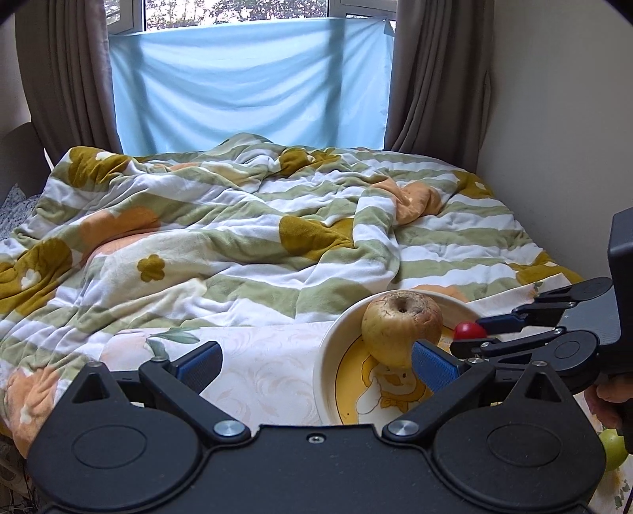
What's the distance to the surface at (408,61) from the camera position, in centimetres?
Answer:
94.3 cm.
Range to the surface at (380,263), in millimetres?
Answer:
545 mm.
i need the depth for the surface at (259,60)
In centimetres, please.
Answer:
101.5 cm.
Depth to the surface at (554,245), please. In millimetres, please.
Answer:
772 mm.
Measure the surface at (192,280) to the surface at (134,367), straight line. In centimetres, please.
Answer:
35.5 cm.
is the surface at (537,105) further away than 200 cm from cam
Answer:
No.
